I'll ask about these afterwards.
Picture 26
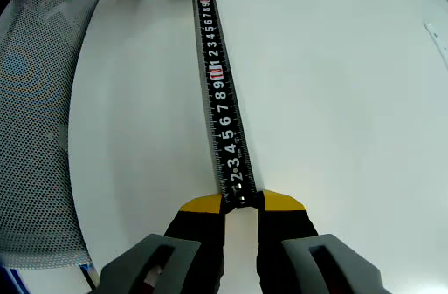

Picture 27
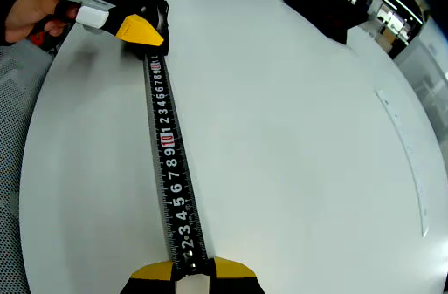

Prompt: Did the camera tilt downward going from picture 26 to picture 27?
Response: No

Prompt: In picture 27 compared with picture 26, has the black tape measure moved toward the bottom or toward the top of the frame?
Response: Toward the bottom

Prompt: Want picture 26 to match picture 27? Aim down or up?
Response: Up

